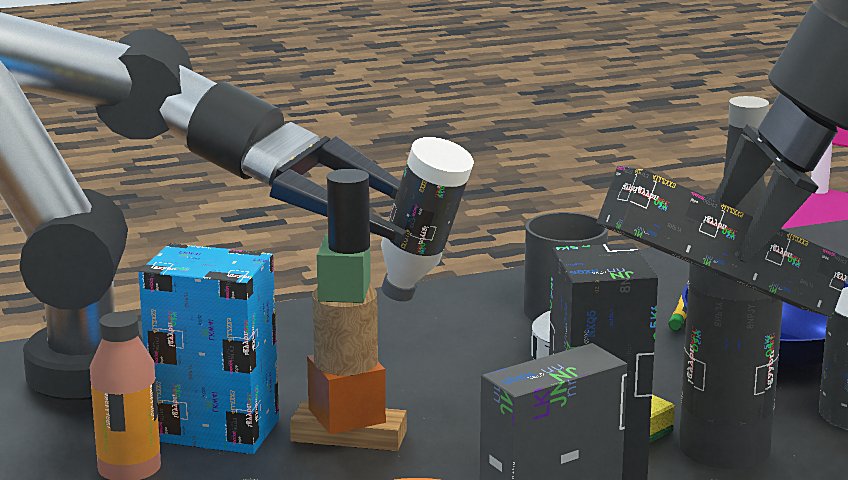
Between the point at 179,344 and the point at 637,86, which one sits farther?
the point at 637,86

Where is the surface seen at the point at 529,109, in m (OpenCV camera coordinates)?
(0.286, -0.354, 4.685)

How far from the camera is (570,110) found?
4.676m

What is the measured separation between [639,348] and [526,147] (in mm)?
3119

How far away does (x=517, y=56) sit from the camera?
5.179 metres

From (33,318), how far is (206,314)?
2100 mm

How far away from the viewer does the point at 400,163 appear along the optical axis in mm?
4271

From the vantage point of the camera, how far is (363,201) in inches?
53.92

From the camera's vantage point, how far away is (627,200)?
1182 mm

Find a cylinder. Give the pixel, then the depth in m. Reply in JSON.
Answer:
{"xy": [345, 335], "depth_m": 1.398}

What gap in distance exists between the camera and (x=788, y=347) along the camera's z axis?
1.523 metres

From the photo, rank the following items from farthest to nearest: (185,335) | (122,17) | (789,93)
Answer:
1. (122,17)
2. (185,335)
3. (789,93)

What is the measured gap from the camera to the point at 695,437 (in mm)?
1415

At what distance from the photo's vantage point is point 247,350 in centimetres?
139.8

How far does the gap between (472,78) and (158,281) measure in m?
3.618

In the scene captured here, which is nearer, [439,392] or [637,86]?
[439,392]

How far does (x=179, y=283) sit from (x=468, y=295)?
42.5cm

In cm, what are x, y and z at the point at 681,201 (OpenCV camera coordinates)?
(17.8, -2.7, 119.2)
